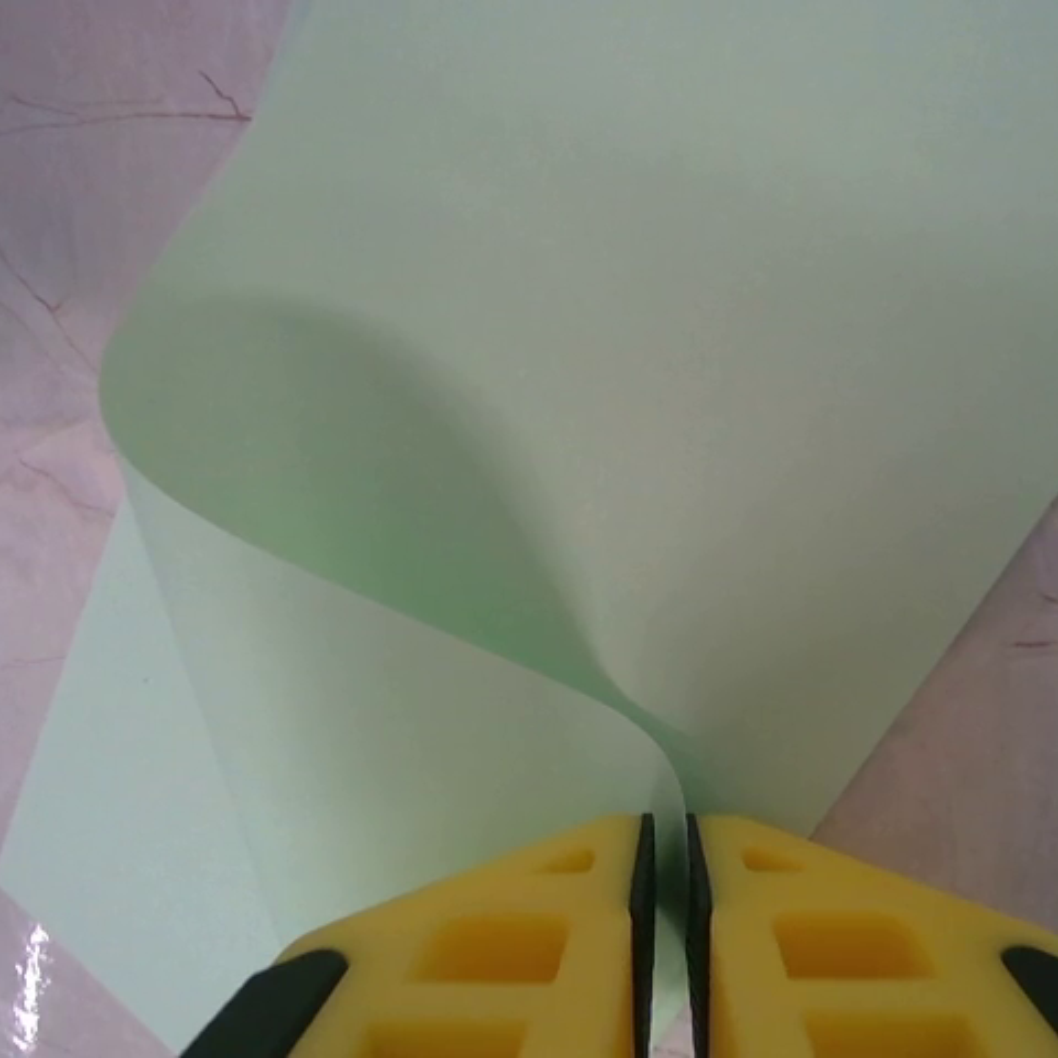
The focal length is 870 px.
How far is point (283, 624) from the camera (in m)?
0.109
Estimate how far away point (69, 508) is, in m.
0.119
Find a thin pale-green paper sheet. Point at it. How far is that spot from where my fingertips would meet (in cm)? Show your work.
Where the fingertips would meet: at (669, 858), depth: about 9.3 cm
Thin pale-green paper sheet: at (605, 375), depth: about 9.0 cm
Forward = object depth - fingertip depth = 9.0 - 9.3 = -0.3 cm
Right of the fingertips: about -0.7 cm
Down from the fingertips: about -5.1 cm
Distance = sqrt(forward^2 + right^2 + down^2) = sqrt((-0.3)^2 + (-0.7)^2 + (-5.1)^2) = 5.2 cm
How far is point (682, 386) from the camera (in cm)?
8.7
